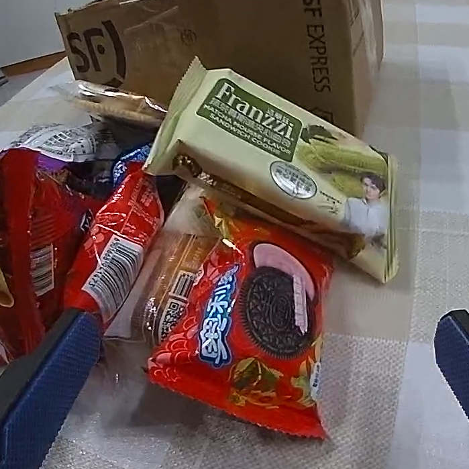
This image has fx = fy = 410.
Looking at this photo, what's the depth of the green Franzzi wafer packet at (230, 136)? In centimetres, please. about 18 centimetres
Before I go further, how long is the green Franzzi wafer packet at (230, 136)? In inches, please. about 5 inches
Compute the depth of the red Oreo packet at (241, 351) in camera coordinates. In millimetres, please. about 129 millimetres
